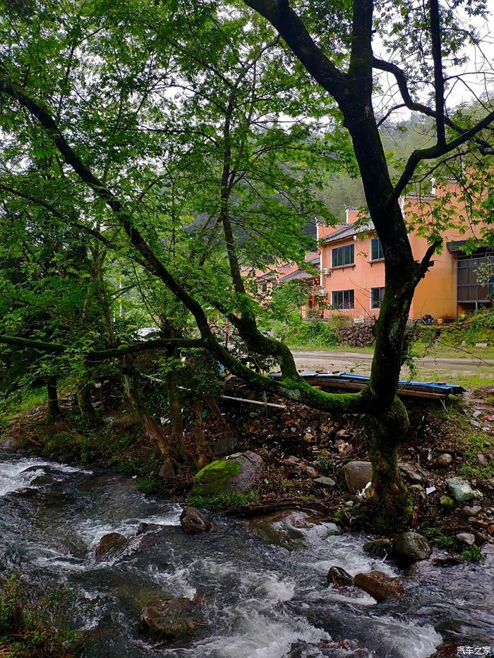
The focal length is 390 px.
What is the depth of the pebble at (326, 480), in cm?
711.3
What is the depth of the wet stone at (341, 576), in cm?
505.9
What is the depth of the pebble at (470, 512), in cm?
577.3
